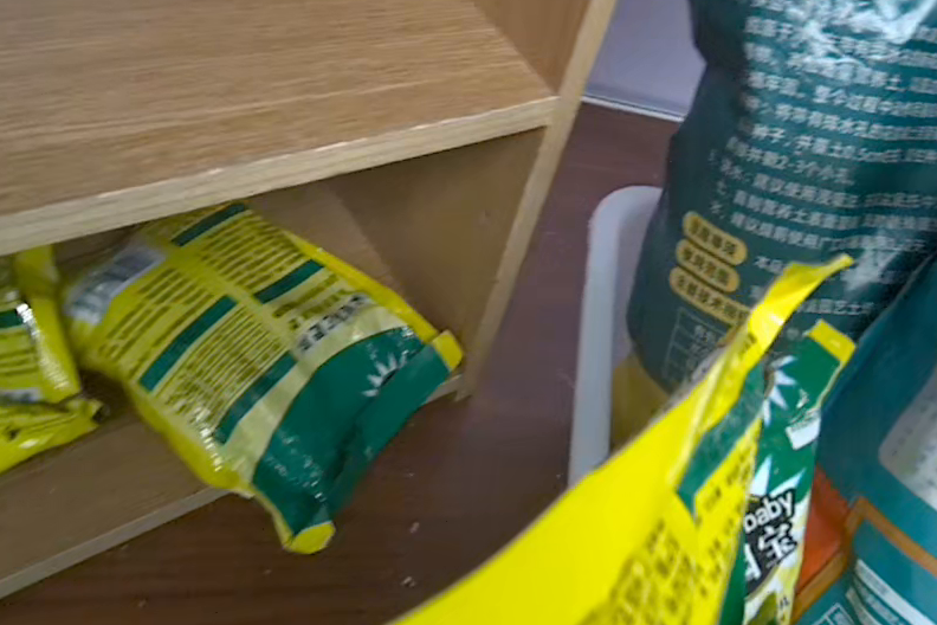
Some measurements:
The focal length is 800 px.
[request] Which side should I shove the yellow-and-green fertilizer bag seen at (271, 358) from, right or left, so it slides out of the frame across the more distant side edge?
[reply] left
[request] Is a small rightward camera yaw a good way to centre the yellow-and-green fertilizer bag seen at (271, 358)?
[reply] no
